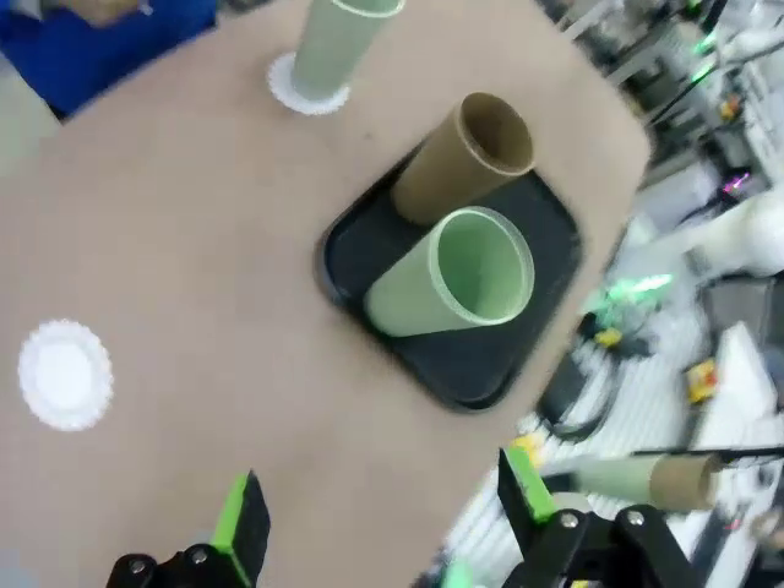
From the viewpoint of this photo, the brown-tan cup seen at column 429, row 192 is 413 mm away.
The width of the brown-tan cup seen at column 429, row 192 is 70 mm.
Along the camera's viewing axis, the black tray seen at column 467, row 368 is 468 mm out.
